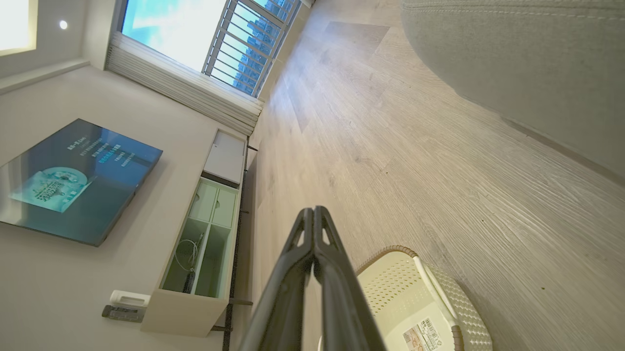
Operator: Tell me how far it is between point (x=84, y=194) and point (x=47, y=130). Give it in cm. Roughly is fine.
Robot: Looks like 95 cm.
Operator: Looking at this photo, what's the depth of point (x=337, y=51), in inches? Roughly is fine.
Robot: The camera is 67 in from point (x=337, y=51).
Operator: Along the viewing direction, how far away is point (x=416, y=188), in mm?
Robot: 679 mm, roughly.
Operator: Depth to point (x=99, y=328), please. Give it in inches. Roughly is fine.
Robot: That's 45 in.
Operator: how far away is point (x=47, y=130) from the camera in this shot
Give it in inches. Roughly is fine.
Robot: 77 in or so.
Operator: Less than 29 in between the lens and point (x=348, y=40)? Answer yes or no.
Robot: no
